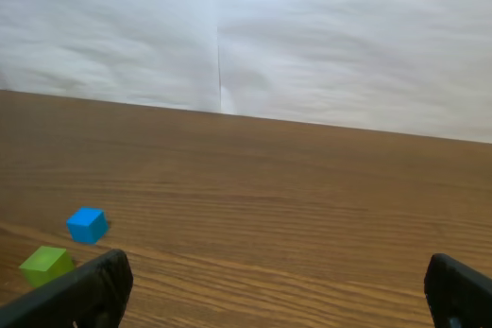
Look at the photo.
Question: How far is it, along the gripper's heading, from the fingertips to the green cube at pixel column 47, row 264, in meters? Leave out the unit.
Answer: 0.124

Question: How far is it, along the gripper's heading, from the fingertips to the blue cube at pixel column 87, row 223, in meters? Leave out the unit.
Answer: 0.182

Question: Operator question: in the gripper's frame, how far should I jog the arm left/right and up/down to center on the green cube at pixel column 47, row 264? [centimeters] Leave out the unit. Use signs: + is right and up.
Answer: (-20.4, -12.5)

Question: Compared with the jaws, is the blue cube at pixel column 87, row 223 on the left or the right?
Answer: left

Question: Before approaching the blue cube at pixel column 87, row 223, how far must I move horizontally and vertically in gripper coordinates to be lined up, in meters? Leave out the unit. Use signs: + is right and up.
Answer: (-0.201, -0.125)

